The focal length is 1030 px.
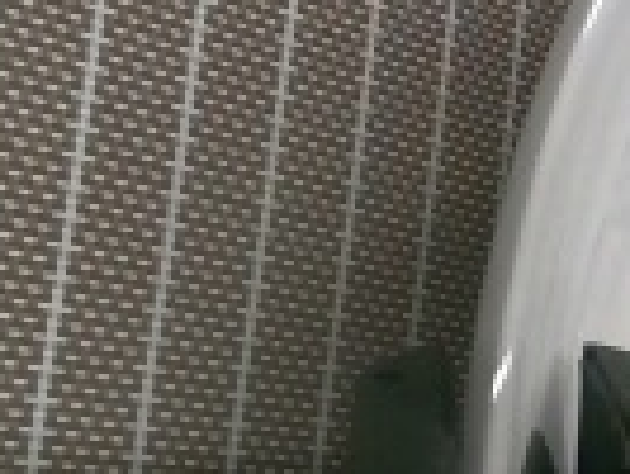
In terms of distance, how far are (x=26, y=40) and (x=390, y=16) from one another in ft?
0.172

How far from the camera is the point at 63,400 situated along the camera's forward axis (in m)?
0.129

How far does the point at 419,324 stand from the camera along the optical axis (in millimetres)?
152

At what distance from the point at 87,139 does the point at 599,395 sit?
0.073m

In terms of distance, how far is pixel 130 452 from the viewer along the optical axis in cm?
13.2

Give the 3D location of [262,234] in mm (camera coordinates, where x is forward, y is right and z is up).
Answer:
(143, -7, 0)

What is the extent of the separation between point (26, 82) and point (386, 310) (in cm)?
5.7

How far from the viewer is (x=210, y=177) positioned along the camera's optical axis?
0.141 meters

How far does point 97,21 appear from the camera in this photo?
0.449 feet

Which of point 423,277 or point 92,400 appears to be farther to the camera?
point 423,277

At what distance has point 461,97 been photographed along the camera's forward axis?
16.0 centimetres

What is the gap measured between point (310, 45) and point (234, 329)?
4.2 centimetres

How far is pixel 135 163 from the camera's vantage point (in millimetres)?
136

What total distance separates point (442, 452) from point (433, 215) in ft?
0.237

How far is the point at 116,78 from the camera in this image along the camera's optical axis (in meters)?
0.137

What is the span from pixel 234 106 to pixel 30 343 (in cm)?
4.2

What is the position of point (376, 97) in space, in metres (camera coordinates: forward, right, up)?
(0.153, 0.009, 0.020)

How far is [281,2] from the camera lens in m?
0.148

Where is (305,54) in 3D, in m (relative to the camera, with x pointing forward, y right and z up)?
(0.149, -0.001, 0.025)
